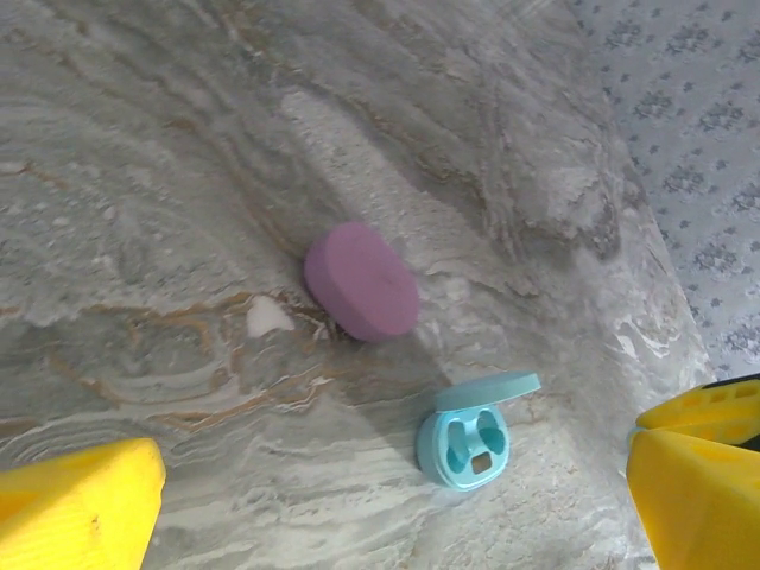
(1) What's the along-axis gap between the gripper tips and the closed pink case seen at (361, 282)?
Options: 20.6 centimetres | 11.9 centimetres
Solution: 11.9 centimetres
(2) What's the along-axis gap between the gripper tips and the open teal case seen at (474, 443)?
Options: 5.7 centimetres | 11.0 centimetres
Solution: 11.0 centimetres
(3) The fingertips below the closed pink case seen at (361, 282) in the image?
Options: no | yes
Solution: yes
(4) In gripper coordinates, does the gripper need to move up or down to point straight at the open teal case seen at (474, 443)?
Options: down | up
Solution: down
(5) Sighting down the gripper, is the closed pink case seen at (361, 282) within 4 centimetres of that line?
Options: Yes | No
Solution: Yes
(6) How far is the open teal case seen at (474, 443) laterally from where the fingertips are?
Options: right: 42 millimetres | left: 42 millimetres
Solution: right: 42 millimetres
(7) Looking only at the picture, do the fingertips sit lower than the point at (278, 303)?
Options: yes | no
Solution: yes
